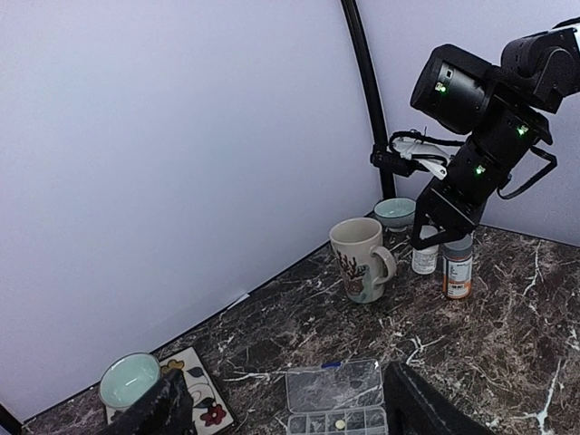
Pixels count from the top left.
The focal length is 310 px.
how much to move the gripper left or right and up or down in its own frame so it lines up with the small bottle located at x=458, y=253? Move the gripper 274 mm to the right and 141 mm down.
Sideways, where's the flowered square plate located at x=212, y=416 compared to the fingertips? 106 mm to the left or so.
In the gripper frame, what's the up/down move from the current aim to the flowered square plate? The flowered square plate is 335 mm down.
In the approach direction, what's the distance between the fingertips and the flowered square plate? 171 mm ahead.
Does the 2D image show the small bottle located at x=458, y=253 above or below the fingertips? The small bottle located at x=458, y=253 appears above the fingertips in the 2D image.
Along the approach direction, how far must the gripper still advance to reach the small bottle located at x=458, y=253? Around 317 mm forward.
